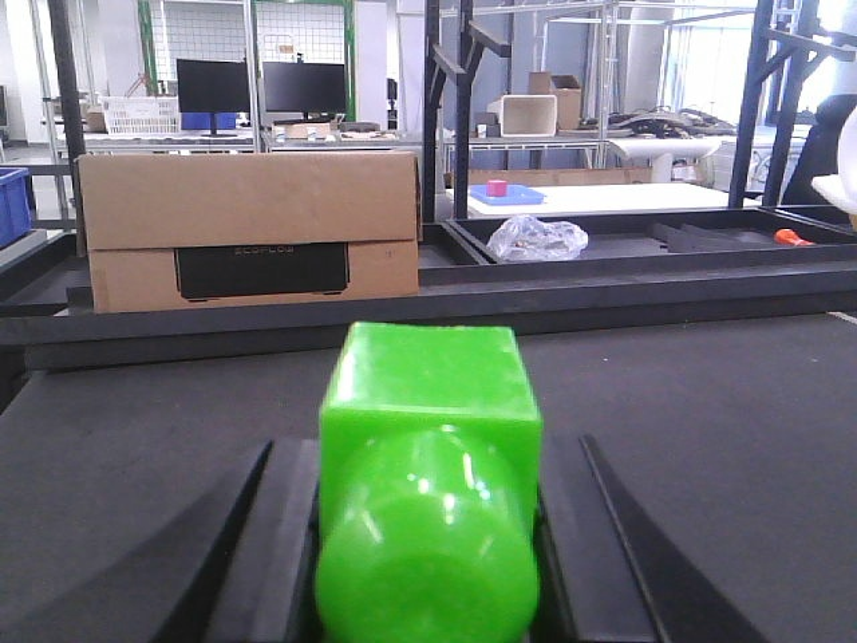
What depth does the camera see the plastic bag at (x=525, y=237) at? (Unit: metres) Approx. 1.714 m.
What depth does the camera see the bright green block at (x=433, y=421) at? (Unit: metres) Approx. 0.088 m.
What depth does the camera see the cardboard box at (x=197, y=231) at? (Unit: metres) Approx. 0.896 m.
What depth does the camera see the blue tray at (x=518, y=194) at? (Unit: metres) Approx. 2.265 m.
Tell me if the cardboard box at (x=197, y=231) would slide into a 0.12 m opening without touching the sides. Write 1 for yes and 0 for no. 0
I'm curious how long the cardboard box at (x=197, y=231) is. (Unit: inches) Approx. 17.3 in.
